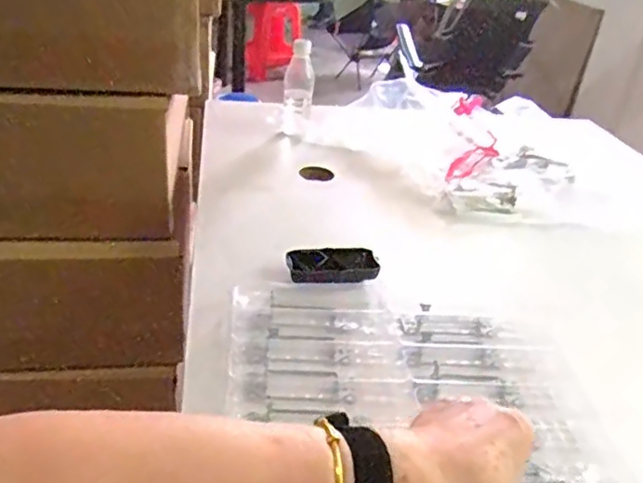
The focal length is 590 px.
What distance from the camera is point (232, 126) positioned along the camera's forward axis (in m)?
1.06

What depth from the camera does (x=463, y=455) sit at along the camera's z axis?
0.34 m

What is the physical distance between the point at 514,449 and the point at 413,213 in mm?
557

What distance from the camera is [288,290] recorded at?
0.66 meters

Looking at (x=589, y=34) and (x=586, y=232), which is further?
(x=589, y=34)

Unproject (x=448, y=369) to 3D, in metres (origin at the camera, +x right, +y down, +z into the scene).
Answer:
(0.126, 0.127, 0.592)

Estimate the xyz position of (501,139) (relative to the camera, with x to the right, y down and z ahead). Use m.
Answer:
(0.330, -0.187, 1.091)

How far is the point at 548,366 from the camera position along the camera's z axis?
61.0 centimetres

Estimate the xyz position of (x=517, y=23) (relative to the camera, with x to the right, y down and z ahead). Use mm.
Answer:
(774, -862, 2347)

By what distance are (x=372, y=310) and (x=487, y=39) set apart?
79.44 inches

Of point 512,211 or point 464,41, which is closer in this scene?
point 512,211

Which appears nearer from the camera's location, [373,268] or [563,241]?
[373,268]

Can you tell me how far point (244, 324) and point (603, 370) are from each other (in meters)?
0.40

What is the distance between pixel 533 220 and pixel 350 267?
354 millimetres

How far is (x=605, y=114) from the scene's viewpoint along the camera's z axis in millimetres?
2542

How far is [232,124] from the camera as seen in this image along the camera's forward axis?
1.06m

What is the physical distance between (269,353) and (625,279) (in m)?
0.52

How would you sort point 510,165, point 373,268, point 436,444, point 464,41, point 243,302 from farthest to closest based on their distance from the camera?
point 464,41 > point 510,165 > point 373,268 > point 243,302 > point 436,444

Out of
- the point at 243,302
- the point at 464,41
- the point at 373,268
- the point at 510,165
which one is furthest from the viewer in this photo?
the point at 464,41

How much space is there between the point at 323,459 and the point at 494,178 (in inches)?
30.95

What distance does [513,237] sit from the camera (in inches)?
34.17

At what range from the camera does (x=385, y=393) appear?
1.810 feet

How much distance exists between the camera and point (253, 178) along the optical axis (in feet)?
3.12
